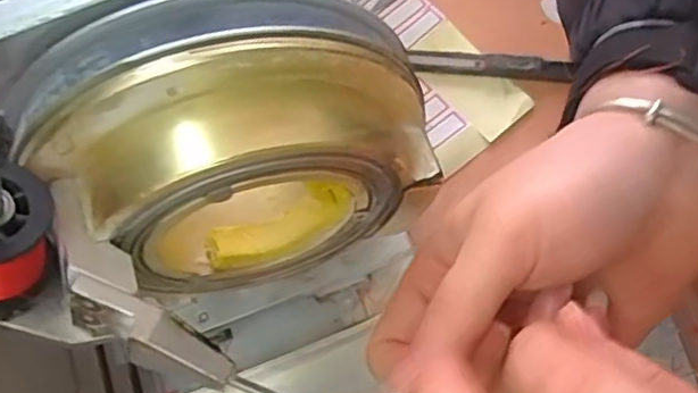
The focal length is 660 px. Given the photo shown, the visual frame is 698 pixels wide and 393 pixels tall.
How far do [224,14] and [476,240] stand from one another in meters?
0.093

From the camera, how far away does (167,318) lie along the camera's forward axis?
0.178 metres

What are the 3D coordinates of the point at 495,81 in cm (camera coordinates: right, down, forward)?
(8.3, -6.5, 36.9)

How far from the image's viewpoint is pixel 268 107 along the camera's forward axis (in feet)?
0.599

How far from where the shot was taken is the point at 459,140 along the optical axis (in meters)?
0.361

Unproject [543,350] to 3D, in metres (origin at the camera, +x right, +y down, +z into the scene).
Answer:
(0.045, 0.035, 0.145)

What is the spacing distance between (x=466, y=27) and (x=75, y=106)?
26.7 centimetres

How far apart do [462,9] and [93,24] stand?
0.264 m

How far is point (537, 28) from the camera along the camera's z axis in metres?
0.379

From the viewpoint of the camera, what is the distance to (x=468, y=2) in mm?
393

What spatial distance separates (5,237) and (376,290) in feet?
0.590

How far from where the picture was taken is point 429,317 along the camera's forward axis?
0.197m

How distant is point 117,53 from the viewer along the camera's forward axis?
0.560 feet

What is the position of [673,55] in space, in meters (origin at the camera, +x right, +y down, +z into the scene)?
(0.110, -0.048, 0.213)

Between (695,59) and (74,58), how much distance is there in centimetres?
18.9

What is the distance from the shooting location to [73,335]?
0.649 feet

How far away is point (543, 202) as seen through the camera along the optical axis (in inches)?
7.73

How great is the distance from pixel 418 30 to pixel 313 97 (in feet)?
0.730
